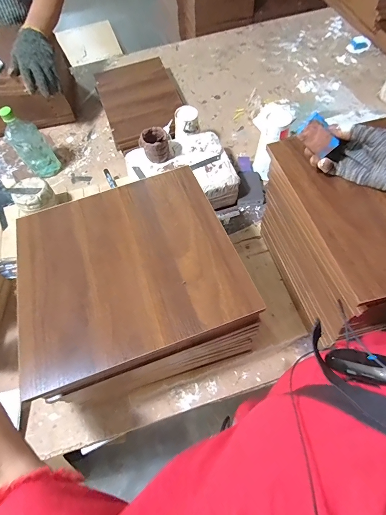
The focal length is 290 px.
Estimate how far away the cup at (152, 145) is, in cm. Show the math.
Opposite edges: (154, 126), (154, 163)
Real size ≈ 9.1 cm
Size in the image = 163 - 126 = 37 px
Depth = focal length × real size / size in the image = 290 × 9.1 / 37 = 71.3 cm
